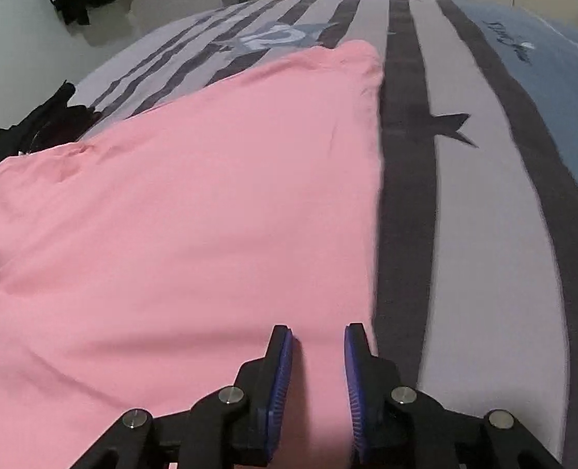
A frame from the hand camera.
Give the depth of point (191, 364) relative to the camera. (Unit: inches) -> 4.7 in.
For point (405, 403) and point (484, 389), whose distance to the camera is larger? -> That's point (484, 389).
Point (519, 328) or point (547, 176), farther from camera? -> Looks like point (547, 176).
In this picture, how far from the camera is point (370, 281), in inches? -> Close to 5.1 in.
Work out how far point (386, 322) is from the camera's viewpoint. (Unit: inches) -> Around 4.7 in.
